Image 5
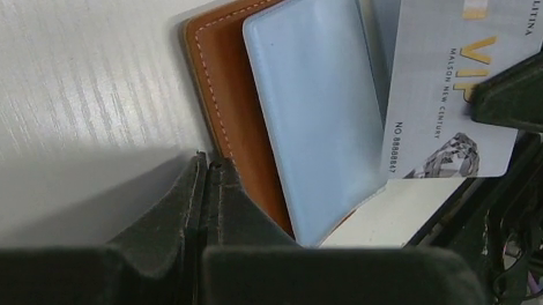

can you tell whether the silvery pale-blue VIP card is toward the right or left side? right
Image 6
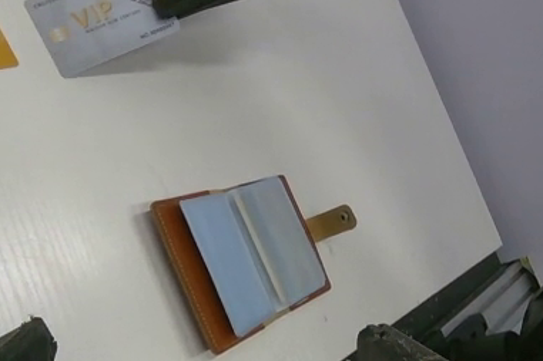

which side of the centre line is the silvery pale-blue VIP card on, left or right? left
